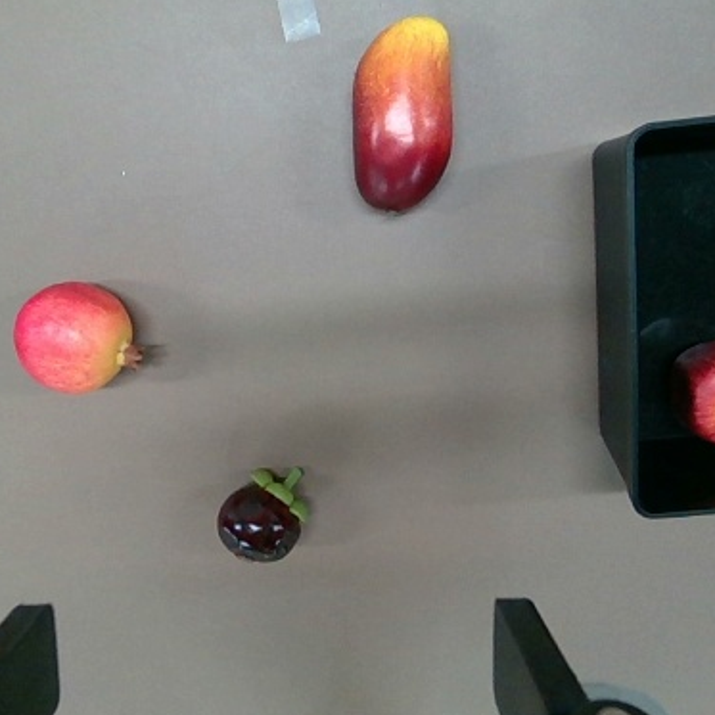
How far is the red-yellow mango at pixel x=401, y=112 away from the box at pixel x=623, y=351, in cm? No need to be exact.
approximately 20 cm

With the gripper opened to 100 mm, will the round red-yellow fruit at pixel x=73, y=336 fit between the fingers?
yes

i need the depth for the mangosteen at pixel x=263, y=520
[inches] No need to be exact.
approximately 21 in

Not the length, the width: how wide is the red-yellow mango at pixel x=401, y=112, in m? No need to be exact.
approximately 0.06 m

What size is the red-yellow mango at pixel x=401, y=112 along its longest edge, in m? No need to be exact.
approximately 0.12 m

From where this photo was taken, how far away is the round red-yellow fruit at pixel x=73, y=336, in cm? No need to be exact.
approximately 49 cm

